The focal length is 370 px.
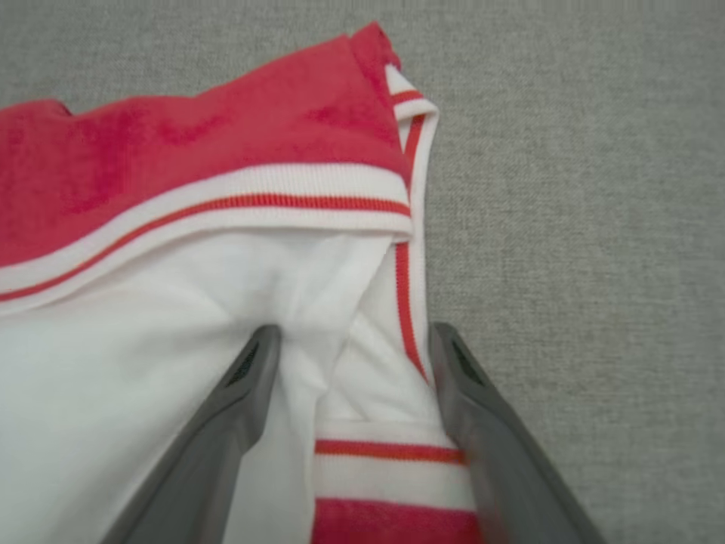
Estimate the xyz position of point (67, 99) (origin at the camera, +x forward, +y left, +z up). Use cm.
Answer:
(12.5, 10.1, 5.9)

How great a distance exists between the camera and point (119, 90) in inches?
4.97

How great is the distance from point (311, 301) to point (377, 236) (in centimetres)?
2.4

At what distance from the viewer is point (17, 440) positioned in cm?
8.5

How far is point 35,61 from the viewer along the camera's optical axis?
0.436 feet

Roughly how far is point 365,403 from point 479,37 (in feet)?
0.415

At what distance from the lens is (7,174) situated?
4.15 inches

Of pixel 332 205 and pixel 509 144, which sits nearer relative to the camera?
pixel 332 205

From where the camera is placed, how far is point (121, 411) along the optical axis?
0.283 feet

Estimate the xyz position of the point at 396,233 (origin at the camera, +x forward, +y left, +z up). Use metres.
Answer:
(0.099, -0.009, 0.010)

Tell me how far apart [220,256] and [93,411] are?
49mm

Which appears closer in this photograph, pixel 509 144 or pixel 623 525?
pixel 623 525

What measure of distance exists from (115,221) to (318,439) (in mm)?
79

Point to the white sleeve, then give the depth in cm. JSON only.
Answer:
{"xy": [55, 394], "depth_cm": 8.7}

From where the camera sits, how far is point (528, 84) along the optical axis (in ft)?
0.414

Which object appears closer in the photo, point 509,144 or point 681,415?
point 681,415

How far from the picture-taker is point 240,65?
0.425 ft

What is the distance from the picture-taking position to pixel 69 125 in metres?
0.110
